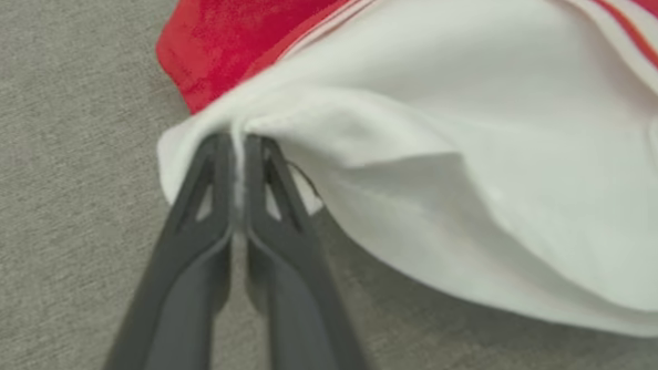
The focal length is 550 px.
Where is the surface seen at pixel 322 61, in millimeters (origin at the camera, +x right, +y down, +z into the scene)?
(-1, -27, 117)

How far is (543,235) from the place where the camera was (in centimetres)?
12.1

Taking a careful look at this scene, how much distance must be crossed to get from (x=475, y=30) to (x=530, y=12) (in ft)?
0.048

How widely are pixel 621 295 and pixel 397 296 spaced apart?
0.048 meters

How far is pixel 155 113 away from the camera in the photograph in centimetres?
17.8

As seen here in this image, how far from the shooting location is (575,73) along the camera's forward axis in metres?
0.136

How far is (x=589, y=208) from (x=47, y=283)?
0.459 feet

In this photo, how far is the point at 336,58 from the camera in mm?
118

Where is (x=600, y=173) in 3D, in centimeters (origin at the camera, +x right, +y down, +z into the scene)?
(5.9, -0.3, 13.3)

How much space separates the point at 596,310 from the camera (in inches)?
4.92

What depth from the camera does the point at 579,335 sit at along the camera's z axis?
5.70 inches

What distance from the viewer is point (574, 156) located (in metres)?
0.132

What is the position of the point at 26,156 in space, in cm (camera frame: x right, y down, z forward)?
(-10.3, -0.9, 17.1)

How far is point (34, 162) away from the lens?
0.557 ft

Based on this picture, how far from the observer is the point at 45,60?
0.637 ft

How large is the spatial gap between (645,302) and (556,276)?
19 mm

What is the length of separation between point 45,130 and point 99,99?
2.2cm
